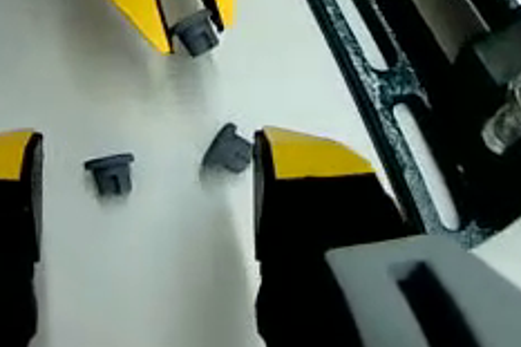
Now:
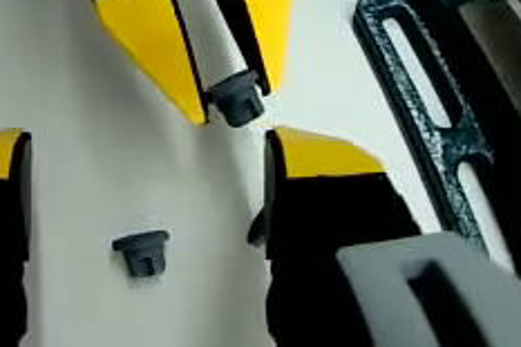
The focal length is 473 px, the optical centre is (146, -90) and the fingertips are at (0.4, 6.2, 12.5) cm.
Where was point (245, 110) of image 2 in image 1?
[202, 41]
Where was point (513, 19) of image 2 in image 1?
out of view
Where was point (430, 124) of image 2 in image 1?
[367, 66]
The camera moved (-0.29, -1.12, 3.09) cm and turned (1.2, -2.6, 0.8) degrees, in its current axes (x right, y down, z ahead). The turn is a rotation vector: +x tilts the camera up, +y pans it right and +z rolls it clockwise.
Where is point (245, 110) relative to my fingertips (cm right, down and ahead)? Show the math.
Same point in image 1: (202, 41)
Lens distortion: too large to triangulate
Depth: about 13.1 cm
Right of the camera: about 3.0 cm
Down from the camera: about 6.0 cm
From the fingertips = (right, down, depth) - fingertips = (3.0, 6.0, 13.1) - (0.4, 6.2, 12.5) = (2.6, -0.2, 0.6) cm
Is that point where the fingertips would close? maybe
